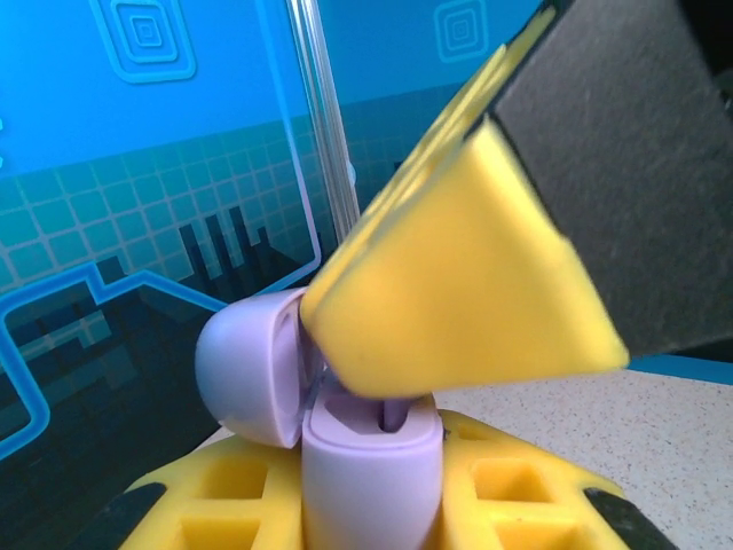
In this image, the depth of the point at (501, 44) is roughly 596 millimeters.
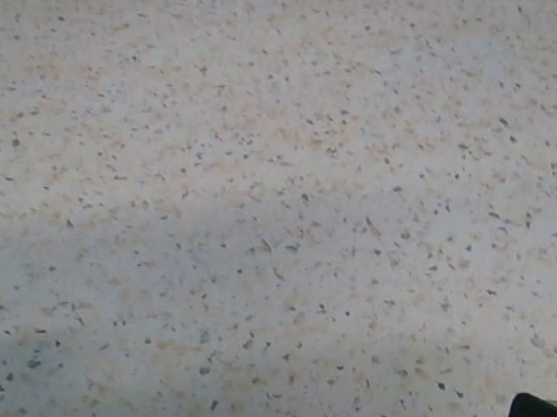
In this image, the depth of the point at (374, 50) is roughly 299 millimeters.
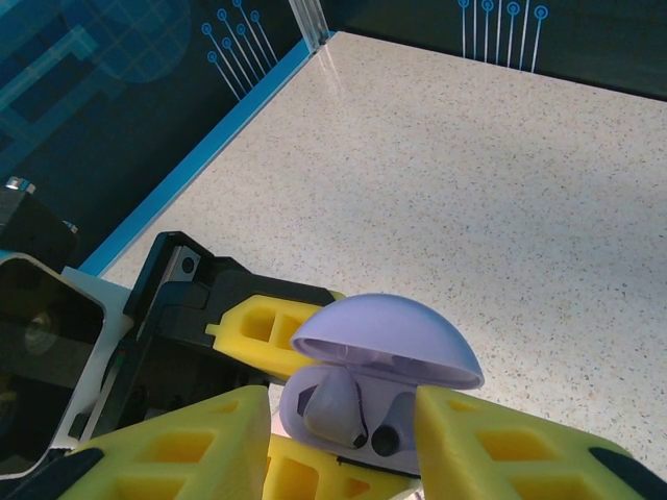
In this image, the depth of the point at (246, 216) is roughly 611 millimeters.
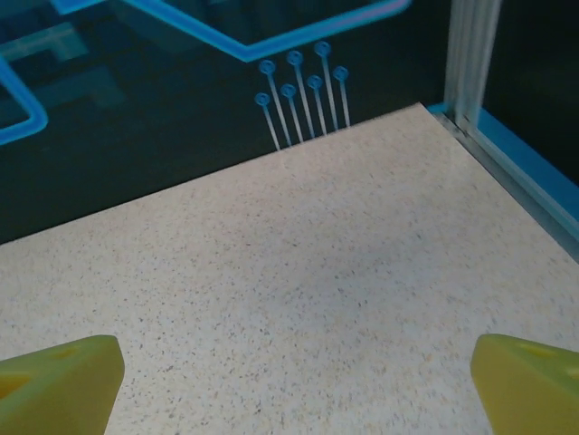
In this image, the depth of the point at (42, 279) is roughly 473 millimeters.
